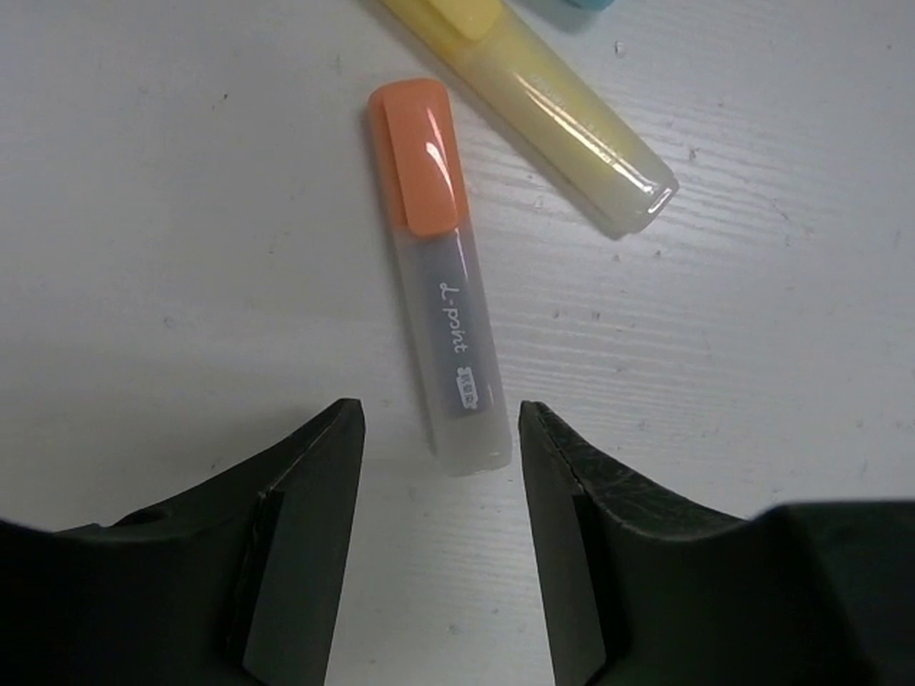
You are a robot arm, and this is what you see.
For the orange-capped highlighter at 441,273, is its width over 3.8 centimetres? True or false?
false
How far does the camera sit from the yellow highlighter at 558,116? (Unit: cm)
16.6 centimetres
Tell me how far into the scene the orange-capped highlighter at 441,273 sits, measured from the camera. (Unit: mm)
168 millimetres
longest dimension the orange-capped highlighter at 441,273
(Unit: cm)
11.9 centimetres
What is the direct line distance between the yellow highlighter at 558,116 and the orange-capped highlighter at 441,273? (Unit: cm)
5.8 centimetres
